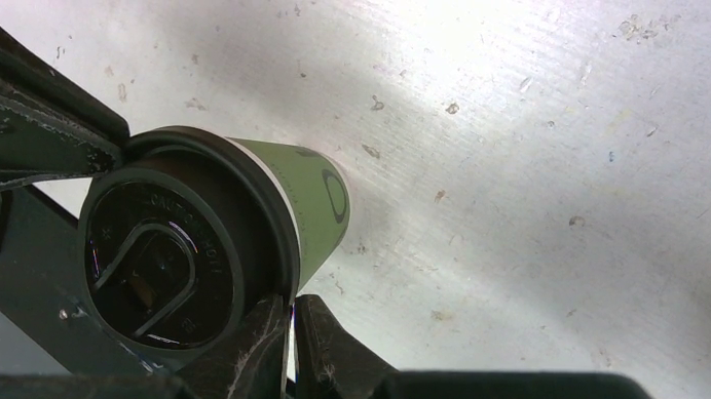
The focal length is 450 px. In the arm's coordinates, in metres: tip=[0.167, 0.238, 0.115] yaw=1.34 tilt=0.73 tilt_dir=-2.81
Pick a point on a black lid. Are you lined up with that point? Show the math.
Black lid: at (164, 262)
Where the gripper would land if it went straight down: (379, 229)
Offset right in the picture ≈ -0.043 m
Offset up in the picture ≈ 0.012 m (measured parallel to the ground, though from here the point appears below the landing spot)
Picture right, in the arm's axes = (cos(yaw), sin(yaw)) = (cos(1.34), sin(1.34)) = (0.229, 0.973)
Picture up, in the arm's axes = (-sin(yaw), cos(yaw)) = (-0.973, 0.229)
Move = offset right * picture right + offset up * picture up = -0.043 * (0.229, 0.973) + 0.012 * (-0.973, 0.229) = (-0.022, -0.039) m
New position = tip + move = (0.167, 0.238) + (-0.022, -0.039) = (0.145, 0.199) m
Length of the move = sqrt((-0.022)^2 + (-0.039)^2) = 0.045 m
Lined up (within 0.02 m)? 0.045 >= 0.02, so no
